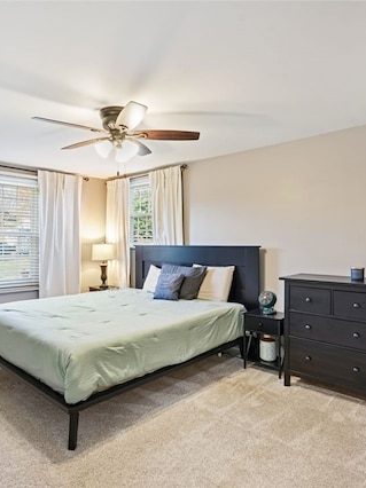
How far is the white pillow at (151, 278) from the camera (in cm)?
475.0
